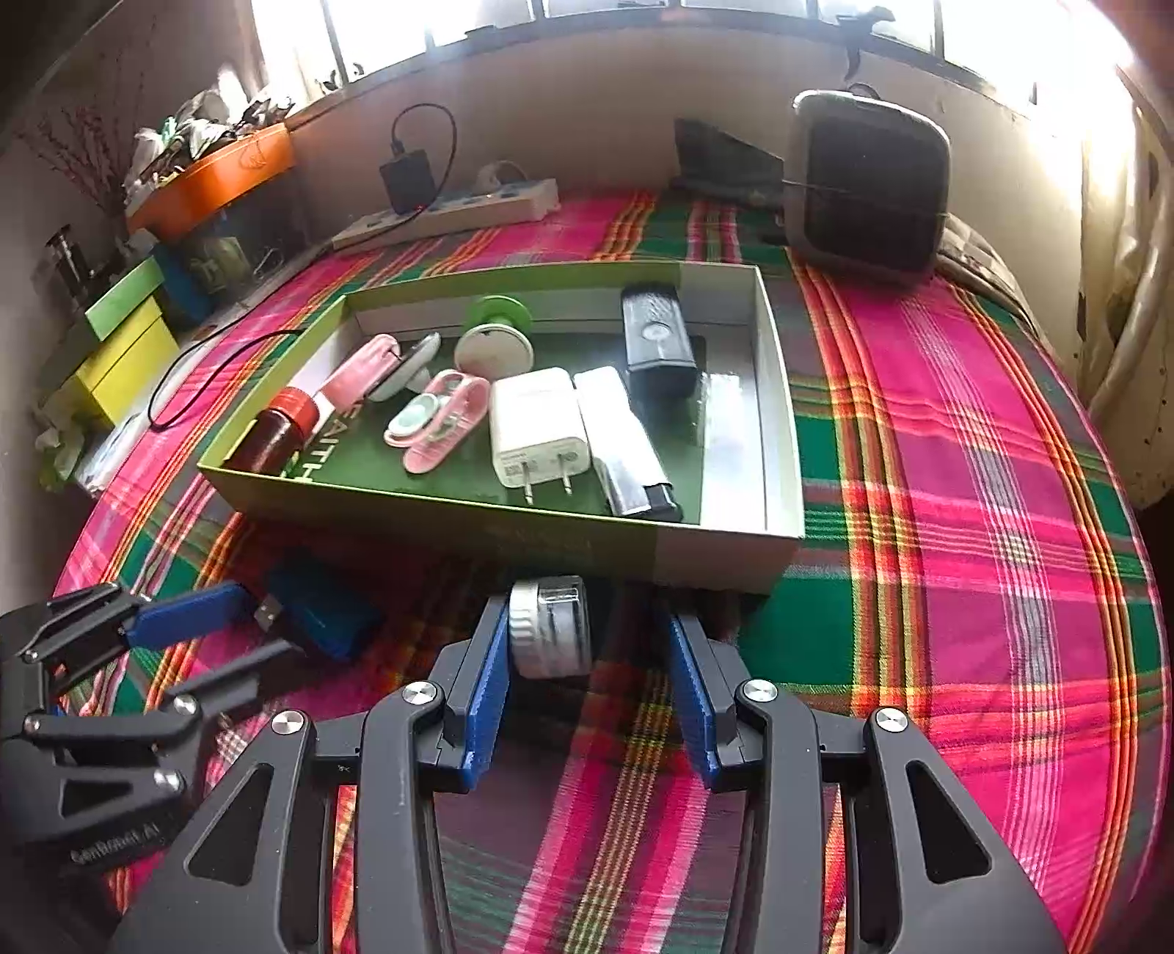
Not the length, the width: how wide is the white plug adapter at (536, 422) (inches)? Reply in plain English.
1.3 inches
Which one is more in the foreground, the white plug adapter at (536, 422) or the box at (739, 538)? Reply in plain English.
The box is closest.
